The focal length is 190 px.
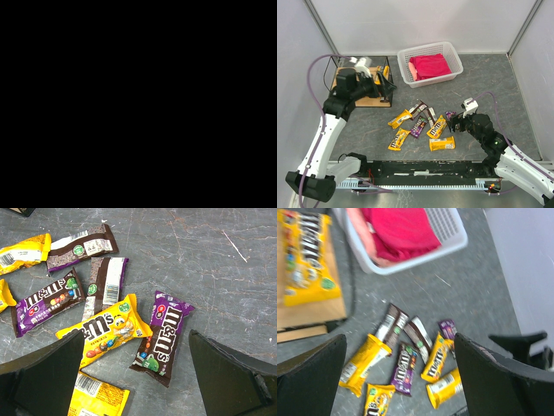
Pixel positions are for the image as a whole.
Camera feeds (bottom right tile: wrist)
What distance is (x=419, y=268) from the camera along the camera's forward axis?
1.873ft

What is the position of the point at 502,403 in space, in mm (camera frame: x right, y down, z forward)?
(36, 37, 79)

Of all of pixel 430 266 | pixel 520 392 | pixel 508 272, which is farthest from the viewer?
pixel 508 272

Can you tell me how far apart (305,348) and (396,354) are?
209 mm

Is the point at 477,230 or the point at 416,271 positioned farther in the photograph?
the point at 477,230

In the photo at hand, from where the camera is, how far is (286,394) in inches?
2.65

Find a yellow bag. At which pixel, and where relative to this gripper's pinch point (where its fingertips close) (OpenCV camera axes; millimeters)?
(305, 255), offset (-118, -87, 65)

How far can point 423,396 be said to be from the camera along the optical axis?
0.49m

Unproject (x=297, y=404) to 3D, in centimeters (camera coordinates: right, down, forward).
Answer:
(-5.0, 3.9, 7.5)

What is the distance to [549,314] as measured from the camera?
2.504 feet

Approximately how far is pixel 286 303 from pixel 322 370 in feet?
0.52

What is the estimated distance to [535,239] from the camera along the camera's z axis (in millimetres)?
760

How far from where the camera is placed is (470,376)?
0.372 ft

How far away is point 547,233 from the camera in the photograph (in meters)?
0.73

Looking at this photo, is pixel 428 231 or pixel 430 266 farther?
pixel 430 266

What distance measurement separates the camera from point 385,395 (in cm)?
40.4

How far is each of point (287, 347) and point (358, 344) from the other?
141mm

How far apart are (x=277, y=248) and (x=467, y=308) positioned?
564 millimetres
